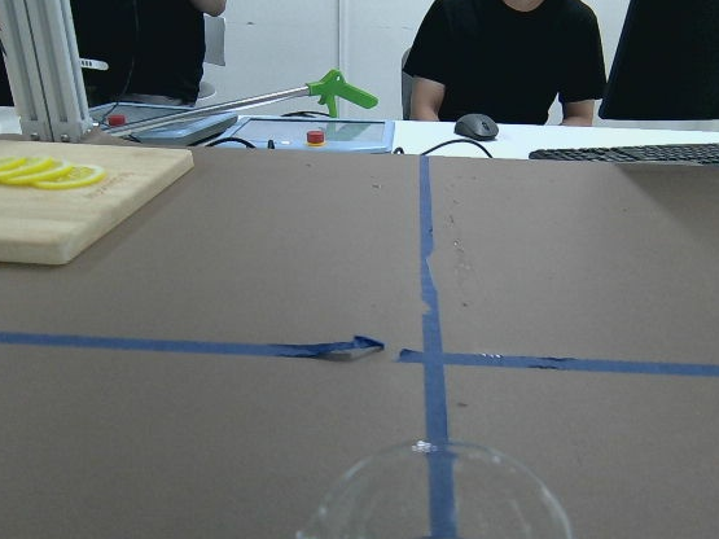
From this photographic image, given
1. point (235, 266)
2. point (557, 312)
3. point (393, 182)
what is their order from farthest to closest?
point (393, 182), point (235, 266), point (557, 312)

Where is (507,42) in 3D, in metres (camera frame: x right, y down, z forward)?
(0.384, -0.591, 1.550)

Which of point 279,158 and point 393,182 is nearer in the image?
point 393,182

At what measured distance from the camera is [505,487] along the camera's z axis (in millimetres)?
224

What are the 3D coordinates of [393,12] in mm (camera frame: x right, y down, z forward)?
(133, -1011, 2364)

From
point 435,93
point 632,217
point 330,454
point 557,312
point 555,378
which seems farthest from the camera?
point 435,93

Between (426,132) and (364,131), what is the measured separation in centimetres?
18.9

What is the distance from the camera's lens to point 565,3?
5.049ft

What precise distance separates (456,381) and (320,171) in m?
0.36

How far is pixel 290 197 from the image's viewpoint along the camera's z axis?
1.750 feet

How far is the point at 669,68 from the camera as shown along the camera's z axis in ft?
2.22

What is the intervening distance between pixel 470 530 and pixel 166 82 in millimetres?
1593

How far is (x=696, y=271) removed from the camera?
40.9cm

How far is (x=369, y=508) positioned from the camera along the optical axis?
21.4cm

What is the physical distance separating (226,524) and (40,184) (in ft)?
1.23

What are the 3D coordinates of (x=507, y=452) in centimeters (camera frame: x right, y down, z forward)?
(6.2, 7.7, 24.7)

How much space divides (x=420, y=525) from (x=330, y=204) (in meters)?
0.35

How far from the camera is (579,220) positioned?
49.6 cm

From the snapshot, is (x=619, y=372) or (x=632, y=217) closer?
(x=619, y=372)

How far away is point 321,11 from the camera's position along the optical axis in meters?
2.38

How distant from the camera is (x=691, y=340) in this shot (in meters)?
0.33

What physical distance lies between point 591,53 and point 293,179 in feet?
4.21

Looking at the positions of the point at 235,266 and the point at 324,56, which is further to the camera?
the point at 324,56
